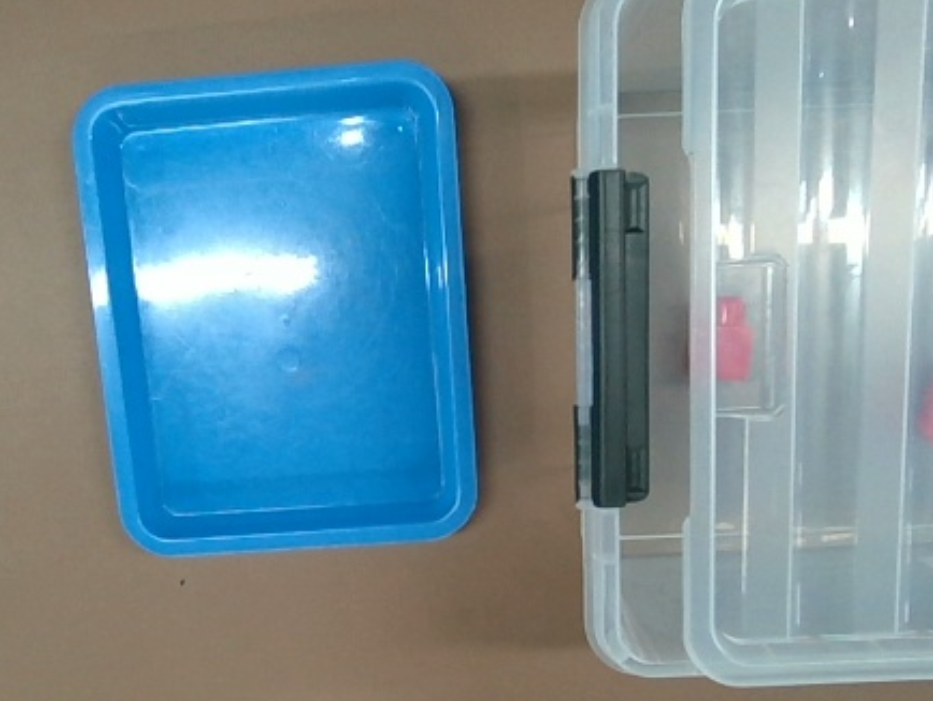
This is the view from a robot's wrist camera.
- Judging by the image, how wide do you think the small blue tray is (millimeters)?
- 262 millimeters
